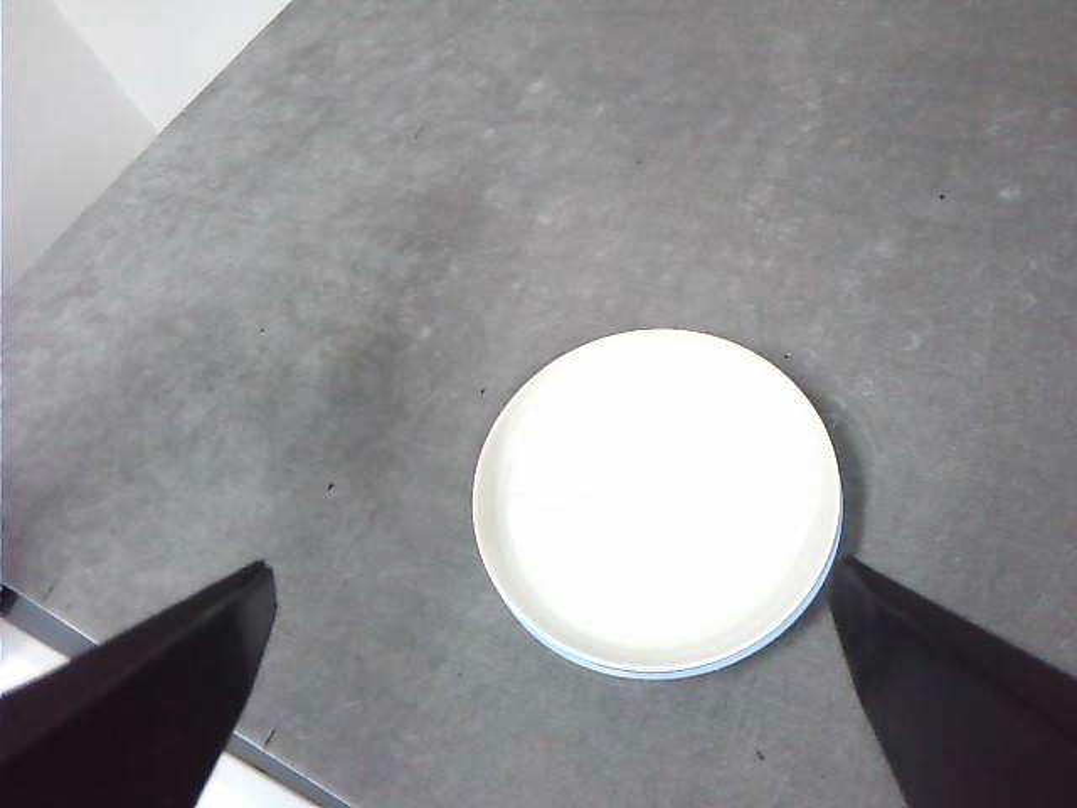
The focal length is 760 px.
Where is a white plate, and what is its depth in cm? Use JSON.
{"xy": [657, 500], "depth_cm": 44.2}
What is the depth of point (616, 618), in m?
0.410
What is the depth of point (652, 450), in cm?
46.0
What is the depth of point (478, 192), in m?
0.645
